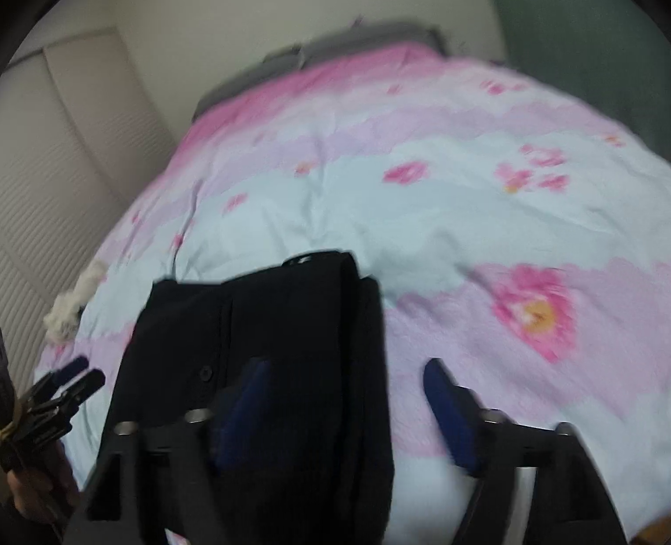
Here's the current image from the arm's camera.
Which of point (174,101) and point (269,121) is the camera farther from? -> point (174,101)
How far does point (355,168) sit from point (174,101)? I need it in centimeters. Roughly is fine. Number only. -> 245
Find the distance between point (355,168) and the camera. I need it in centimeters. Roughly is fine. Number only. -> 38
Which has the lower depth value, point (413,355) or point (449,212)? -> point (413,355)
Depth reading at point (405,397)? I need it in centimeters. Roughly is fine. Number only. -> 17
